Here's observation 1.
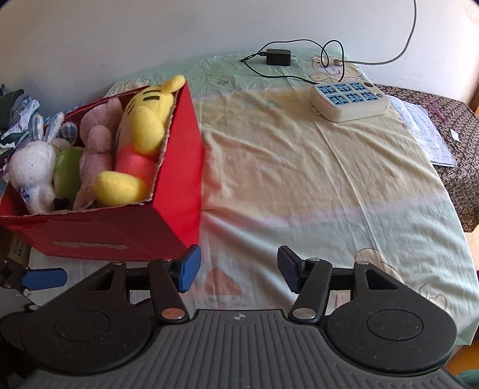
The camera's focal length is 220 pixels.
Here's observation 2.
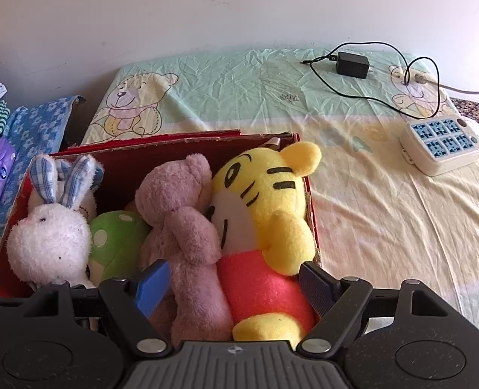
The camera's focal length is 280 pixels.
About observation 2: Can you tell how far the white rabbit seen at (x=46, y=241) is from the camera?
17.1 centimeters.

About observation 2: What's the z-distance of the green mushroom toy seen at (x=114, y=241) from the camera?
22.1 centimeters.

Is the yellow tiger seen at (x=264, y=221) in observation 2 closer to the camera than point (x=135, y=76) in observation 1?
Yes.

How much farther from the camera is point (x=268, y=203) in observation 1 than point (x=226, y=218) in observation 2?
8.7 centimeters.

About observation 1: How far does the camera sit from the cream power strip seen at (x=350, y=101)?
36.0 centimeters.

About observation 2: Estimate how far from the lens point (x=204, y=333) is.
16.6 centimeters.

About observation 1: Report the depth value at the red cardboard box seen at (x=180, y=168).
22.3 centimeters.

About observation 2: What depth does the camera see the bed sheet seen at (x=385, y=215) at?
34.2 centimeters.

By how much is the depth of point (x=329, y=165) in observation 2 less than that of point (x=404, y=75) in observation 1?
23.8 centimeters.

